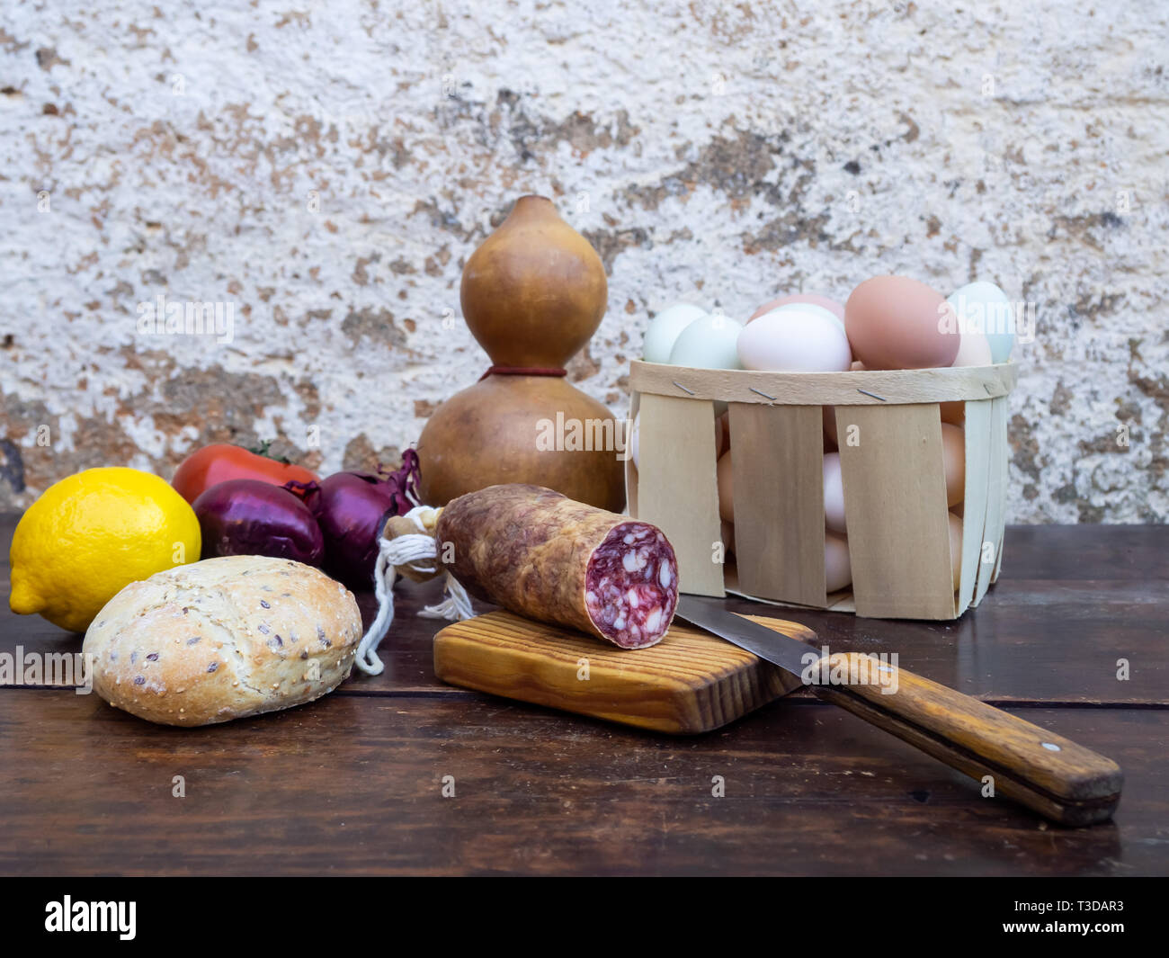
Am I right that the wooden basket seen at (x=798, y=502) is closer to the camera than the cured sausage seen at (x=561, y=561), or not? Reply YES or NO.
NO
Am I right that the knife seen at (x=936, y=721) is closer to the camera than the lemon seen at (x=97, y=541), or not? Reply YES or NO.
YES
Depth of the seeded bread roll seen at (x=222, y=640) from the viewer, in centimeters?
I'd say 55.5 centimeters.
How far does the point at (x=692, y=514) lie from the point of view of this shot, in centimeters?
It's roughly 74.7 centimeters from the lens.
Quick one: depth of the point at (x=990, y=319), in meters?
0.745 meters or so.
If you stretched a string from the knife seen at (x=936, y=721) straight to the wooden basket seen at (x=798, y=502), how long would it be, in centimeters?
Estimated: 22.5 centimeters.
